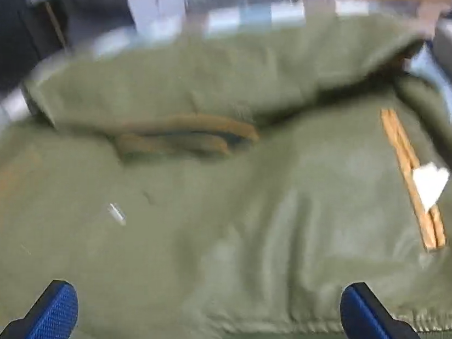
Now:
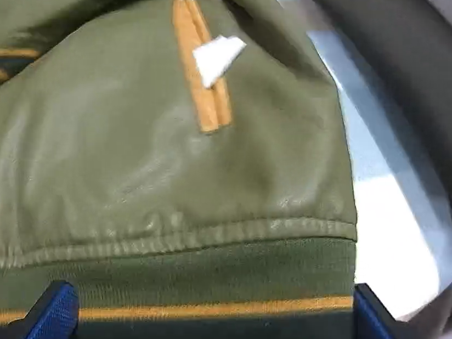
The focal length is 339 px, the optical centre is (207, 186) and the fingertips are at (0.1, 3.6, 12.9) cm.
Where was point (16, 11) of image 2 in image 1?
[229, 82]
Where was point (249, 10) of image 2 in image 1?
[445, 138]
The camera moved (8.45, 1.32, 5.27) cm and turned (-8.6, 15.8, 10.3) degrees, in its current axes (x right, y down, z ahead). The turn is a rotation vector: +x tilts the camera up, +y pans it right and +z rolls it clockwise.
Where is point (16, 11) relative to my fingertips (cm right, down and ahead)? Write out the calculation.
In image 1: (229, 82)
Lens distortion: too large to triangulate
Depth ≈ 22.0 cm
Right of the camera ≈ -15.8 cm
Down from the camera ≈ -14.5 cm
Offset = (right, down, depth) - fingertips = (-15.8, -14.5, 22.0) - (0.1, 3.6, 12.9) = (-15.9, -18.1, 9.1) cm
Between the fingers? no
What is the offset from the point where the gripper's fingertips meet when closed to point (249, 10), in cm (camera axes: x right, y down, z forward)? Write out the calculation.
In image 1: (445, 138)
Lens distortion: too large to triangulate
Depth ≈ 17.2 cm
Right of the camera ≈ 2.4 cm
Down from the camera ≈ -9.9 cm
Offset = (right, down, depth) - fingertips = (2.4, -9.9, 17.2) - (0.1, 3.6, 12.9) = (2.3, -13.5, 4.3) cm
Between the fingers? no
